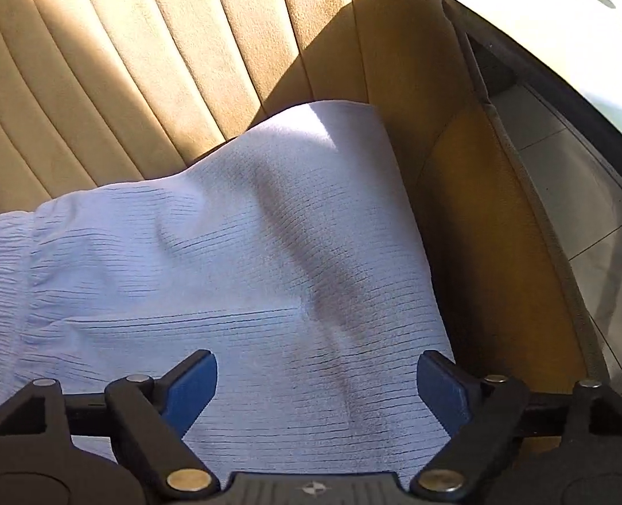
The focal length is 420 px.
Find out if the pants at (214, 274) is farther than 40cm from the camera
no
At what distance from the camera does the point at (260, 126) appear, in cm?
28.8cm or so.
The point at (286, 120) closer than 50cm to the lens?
yes
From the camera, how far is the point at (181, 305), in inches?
10.0in.
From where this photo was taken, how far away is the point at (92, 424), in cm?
8.0cm or so.
